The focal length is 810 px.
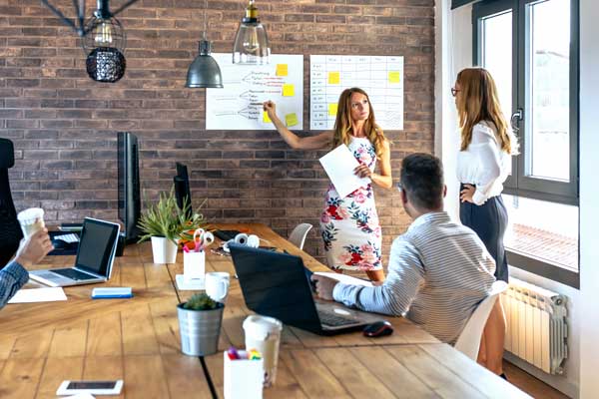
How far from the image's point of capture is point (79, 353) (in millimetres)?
2197

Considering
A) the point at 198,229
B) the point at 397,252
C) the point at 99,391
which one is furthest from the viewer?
the point at 198,229

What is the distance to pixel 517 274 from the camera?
16.3 feet

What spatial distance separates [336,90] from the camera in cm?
586

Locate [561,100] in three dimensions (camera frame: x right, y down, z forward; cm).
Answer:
(148, -56, 456)

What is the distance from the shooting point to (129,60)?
560 cm

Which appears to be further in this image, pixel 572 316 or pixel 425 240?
pixel 572 316

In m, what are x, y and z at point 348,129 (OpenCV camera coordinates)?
(0.33, -0.48, 5.45)

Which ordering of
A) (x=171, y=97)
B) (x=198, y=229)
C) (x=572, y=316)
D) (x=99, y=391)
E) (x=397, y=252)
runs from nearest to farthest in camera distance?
(x=99, y=391) → (x=397, y=252) → (x=198, y=229) → (x=572, y=316) → (x=171, y=97)

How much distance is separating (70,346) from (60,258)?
1.76 m

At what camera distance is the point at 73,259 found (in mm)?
3906

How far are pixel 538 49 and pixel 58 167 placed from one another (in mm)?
3251

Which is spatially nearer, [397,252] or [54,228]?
[397,252]

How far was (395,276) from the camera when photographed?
260cm

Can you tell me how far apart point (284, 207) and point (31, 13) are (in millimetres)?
2190

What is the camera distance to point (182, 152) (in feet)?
18.7

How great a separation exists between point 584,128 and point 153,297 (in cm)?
239

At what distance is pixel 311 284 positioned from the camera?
2922 millimetres

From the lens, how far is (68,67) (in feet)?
18.2

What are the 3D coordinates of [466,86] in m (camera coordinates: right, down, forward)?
(0.89, -0.60, 4.28)

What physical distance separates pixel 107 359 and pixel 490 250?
2.65m

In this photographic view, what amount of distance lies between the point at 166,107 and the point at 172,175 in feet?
1.57

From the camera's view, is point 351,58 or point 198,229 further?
point 351,58
